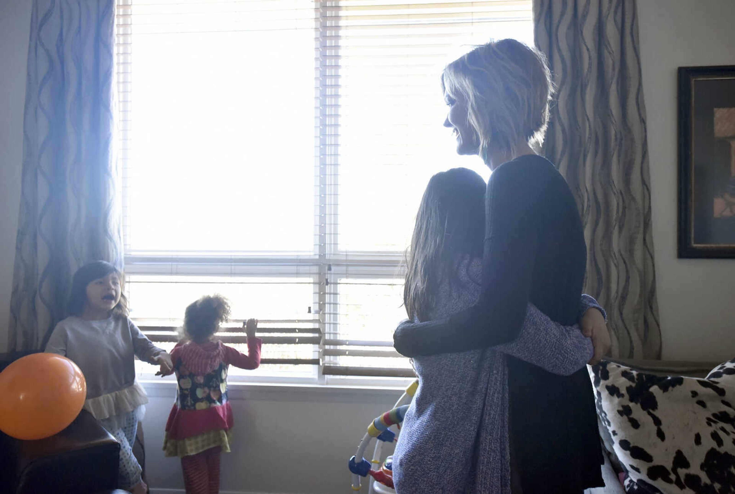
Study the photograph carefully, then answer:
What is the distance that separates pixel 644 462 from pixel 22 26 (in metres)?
3.20

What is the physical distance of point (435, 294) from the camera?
980 millimetres

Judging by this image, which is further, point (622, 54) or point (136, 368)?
point (136, 368)

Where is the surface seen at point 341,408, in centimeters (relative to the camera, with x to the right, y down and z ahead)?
(-12, 74, 237)

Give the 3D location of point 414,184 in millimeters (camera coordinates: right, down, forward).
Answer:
(213, -283, 2338)

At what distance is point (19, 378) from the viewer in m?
1.71

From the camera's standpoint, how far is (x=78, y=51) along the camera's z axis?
2369mm

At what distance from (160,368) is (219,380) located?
245 mm

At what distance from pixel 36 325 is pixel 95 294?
0.50 m

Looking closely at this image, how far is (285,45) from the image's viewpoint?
95.9 inches

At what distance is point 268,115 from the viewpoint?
2.43 meters

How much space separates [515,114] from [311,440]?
190 cm

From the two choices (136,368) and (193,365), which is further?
(136,368)

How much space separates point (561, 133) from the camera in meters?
2.14

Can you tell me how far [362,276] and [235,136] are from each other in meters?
0.89

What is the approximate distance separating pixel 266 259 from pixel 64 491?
1.19 meters

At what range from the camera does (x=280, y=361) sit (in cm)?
237

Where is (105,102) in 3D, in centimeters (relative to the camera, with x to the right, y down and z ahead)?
(-119, -66, 235)

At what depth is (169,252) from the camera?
2.51 m

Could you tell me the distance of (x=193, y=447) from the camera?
2105 mm
